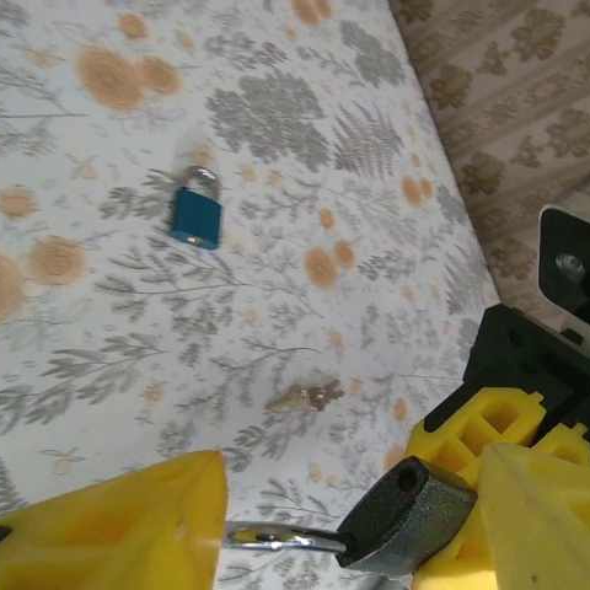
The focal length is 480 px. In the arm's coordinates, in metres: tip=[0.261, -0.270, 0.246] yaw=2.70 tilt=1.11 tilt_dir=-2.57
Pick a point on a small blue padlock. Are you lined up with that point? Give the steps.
Small blue padlock: pixel (197, 212)
Spot straight below the gripper: (19, 494)
Gap right in the image ≈ 0.064 m
Gap up in the image ≈ 0.188 m
Image right, in the arm's axes = (cos(yaw), sin(yaw)) = (cos(2.70), sin(2.70)) = (-0.904, 0.427)
Image up, in the arm's axes = (-sin(yaw), cos(yaw)) = (-0.427, -0.904)
Move = gap right × image right + gap up × image up = 0.064 × (-0.904, 0.427) + 0.188 × (-0.427, -0.904) = (-0.138, -0.143) m
Goal = tip + move = (0.261, -0.270) + (-0.138, -0.143) = (0.123, -0.413) m
Distance to move = √((-0.138)² + (-0.143)²) = 0.199 m
Lined up (within 0.02 m)? 0.199 ≥ 0.02, so no
